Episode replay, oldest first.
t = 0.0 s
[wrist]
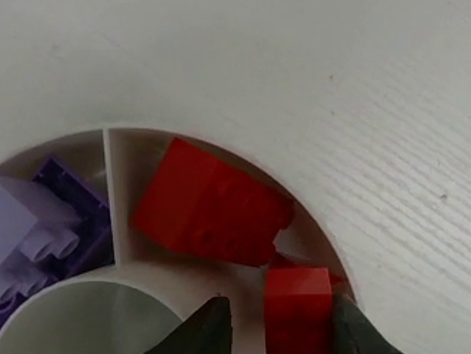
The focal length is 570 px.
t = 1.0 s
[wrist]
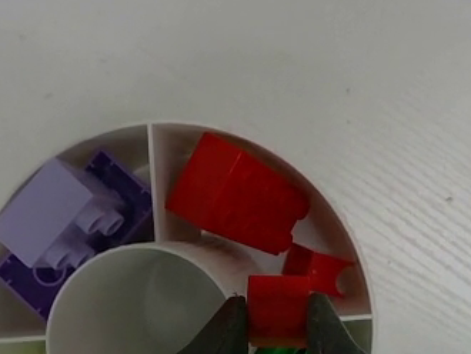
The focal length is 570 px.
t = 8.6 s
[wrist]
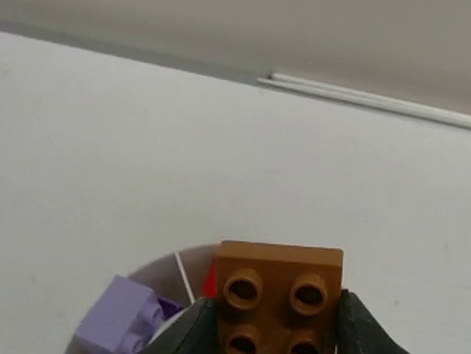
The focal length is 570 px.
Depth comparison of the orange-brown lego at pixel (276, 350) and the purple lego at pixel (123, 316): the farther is the purple lego.
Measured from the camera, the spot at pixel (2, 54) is 51.7 cm away.
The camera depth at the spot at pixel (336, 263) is 13.5 cm.
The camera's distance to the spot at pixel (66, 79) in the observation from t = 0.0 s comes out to 27.8 cm.
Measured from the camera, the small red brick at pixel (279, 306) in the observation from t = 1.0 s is 14.0 cm away.
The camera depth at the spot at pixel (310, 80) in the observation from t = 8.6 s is 49.5 cm.
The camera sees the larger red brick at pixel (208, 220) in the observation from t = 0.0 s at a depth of 17.8 cm.
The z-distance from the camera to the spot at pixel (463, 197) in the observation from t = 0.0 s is 25.2 cm.
